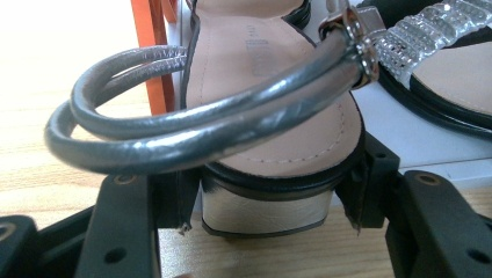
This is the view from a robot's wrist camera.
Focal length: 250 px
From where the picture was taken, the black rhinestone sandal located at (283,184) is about 7.9cm away.
